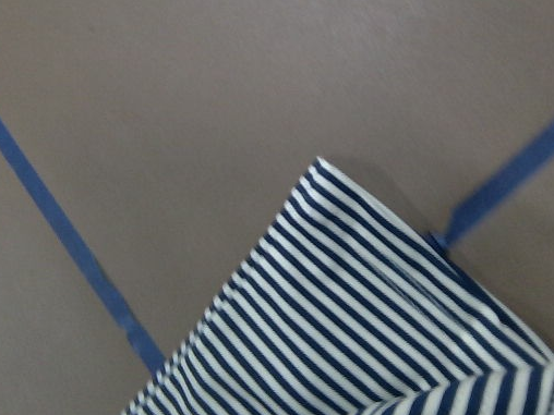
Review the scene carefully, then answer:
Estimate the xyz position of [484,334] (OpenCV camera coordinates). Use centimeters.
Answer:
(7.5, 4.6, 18.4)

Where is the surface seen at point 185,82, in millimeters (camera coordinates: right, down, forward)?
(-43, -59, 235)

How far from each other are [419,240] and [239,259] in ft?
0.247

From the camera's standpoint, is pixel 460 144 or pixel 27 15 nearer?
pixel 460 144

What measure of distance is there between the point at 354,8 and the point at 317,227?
9.5 centimetres

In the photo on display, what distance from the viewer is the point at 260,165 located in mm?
218

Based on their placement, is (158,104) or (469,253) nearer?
(469,253)

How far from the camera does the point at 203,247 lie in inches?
8.82

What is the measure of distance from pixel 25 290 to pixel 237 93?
0.469 ft

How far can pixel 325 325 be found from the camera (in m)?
0.200

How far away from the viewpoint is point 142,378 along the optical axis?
8.98 inches

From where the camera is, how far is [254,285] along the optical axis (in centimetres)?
21.2

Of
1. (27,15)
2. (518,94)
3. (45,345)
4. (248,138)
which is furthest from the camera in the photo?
(27,15)

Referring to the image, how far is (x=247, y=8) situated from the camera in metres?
0.229

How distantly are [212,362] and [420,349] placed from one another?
85 millimetres

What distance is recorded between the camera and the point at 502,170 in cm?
18.9

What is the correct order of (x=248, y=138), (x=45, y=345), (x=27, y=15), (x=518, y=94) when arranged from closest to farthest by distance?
(x=518, y=94) < (x=248, y=138) < (x=45, y=345) < (x=27, y=15)

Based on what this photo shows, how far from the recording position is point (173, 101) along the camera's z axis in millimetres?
236

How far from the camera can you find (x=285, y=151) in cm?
21.5

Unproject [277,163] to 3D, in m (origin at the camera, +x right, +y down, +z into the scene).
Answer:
(0.000, -0.019, 0.216)

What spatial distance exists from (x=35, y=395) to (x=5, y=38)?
7.33 inches

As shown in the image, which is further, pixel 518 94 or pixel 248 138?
pixel 248 138

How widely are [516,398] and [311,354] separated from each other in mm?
74
